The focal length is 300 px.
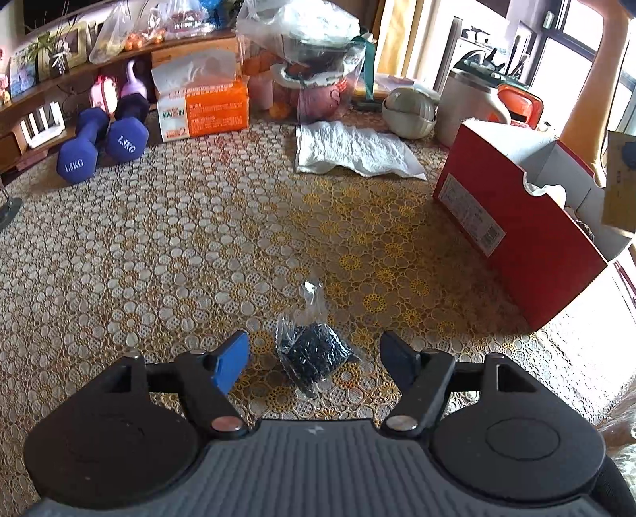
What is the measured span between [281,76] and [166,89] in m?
0.170

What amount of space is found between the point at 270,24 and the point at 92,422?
408mm

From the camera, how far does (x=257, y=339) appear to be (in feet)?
0.684

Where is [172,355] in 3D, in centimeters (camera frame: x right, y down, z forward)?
(-10.3, 6.6, 19.1)

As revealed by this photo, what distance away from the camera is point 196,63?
1.069 ft

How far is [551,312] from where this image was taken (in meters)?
0.208

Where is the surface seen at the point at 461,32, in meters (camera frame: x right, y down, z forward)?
(0.871, -1.369, 1.193)

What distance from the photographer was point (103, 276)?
0.733 feet

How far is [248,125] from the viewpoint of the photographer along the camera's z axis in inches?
16.41

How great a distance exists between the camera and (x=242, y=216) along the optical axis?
0.287 m

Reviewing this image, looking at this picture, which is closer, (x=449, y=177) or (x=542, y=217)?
(x=542, y=217)

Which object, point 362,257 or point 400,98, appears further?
point 400,98

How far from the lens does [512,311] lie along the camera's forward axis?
246 mm

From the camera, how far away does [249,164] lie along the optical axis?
346 mm

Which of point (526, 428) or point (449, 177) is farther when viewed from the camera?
point (449, 177)

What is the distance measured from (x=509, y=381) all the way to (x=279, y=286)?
0.189m

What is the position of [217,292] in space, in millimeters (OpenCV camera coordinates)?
(-78, 23, 229)

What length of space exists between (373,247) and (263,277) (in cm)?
10.7

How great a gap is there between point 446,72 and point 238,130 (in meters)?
1.686

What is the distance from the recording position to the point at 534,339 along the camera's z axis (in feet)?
0.746

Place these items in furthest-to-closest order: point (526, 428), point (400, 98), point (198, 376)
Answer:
point (400, 98) > point (198, 376) > point (526, 428)

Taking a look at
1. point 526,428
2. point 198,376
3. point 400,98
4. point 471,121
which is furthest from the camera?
point 400,98

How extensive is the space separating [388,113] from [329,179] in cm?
18.1
